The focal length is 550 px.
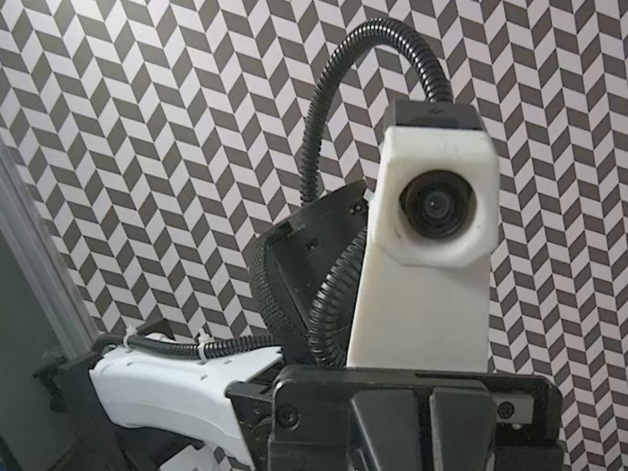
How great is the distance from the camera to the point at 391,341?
171mm

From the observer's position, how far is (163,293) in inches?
28.51

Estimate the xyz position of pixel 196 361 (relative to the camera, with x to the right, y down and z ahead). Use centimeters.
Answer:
(-7.7, 8.3, 37.7)

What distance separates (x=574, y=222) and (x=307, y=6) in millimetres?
384

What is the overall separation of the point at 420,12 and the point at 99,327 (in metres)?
0.527

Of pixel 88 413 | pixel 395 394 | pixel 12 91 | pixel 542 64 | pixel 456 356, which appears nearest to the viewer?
pixel 395 394

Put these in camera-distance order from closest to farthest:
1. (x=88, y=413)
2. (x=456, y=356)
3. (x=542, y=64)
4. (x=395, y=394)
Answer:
1. (x=395, y=394)
2. (x=456, y=356)
3. (x=88, y=413)
4. (x=542, y=64)

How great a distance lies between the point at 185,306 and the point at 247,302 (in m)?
0.079

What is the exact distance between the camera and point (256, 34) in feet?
2.195

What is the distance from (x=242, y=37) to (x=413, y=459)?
1.986ft

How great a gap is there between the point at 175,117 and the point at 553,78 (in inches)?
17.02

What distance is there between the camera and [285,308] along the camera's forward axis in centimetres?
25.7

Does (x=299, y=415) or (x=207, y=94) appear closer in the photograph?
(x=299, y=415)

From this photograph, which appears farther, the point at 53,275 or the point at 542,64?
the point at 53,275

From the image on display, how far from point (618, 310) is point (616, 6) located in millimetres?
331

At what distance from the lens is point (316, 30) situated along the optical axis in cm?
66.3

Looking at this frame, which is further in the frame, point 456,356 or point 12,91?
point 12,91

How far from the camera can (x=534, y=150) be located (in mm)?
655

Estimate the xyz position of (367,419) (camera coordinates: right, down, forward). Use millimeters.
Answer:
(15, 46, 139)

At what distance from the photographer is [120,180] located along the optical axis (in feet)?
2.311

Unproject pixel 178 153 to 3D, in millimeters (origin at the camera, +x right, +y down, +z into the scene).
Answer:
(-147, -79, 694)

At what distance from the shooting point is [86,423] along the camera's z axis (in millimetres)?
460

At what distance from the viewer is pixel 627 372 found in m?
0.677
